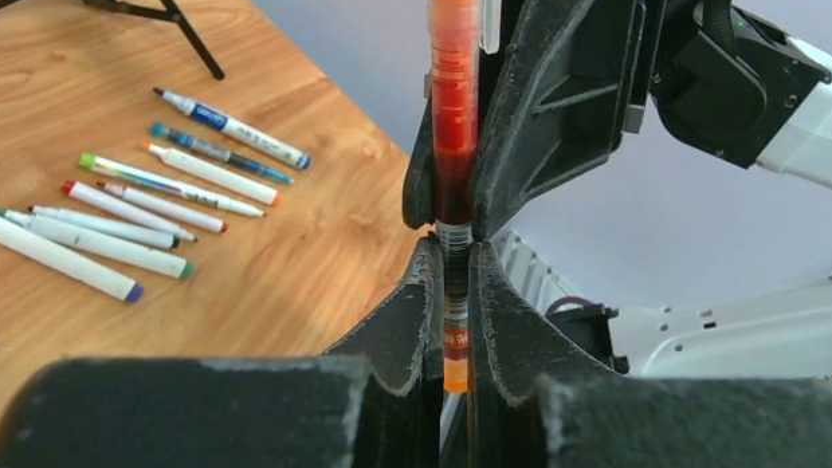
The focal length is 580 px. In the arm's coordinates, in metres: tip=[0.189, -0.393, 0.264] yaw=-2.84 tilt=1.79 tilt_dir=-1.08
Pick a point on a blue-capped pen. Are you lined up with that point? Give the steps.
Blue-capped pen: at (160, 129)
Where the gripper would land if lowered vertically: (460, 252)
Error right in the image ≈ -0.100 m
Error up in the image ≈ 0.269 m
Image right, in the arm's axes = (cos(yaw), sin(yaw)) = (cos(-2.84), sin(-2.84)) = (-0.955, -0.297)
Image up, in the arm's axes = (-sin(yaw), cos(yaw)) = (0.297, -0.955)
Move = error right × image right + error up × image up = -0.100 × (-0.955, -0.297) + 0.269 × (0.297, -0.955) = (0.175, -0.227) m
New position = tip + move = (0.189, -0.393) + (0.175, -0.227) = (0.364, -0.620) m
Distance to move = √(0.175² + (-0.227)²) = 0.287 m
Lined up (within 0.02 m)? 0.287 ≥ 0.02, so no
